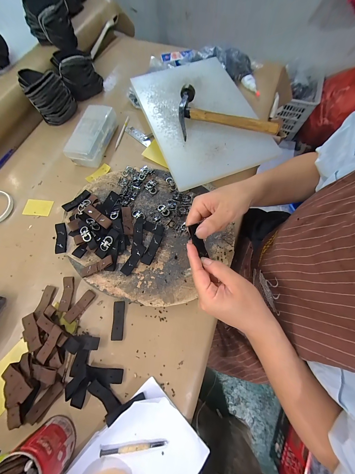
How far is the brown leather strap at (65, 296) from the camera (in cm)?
32.5
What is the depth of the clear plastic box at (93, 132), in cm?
43.3
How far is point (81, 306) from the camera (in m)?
0.32
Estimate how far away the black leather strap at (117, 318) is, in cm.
31.3
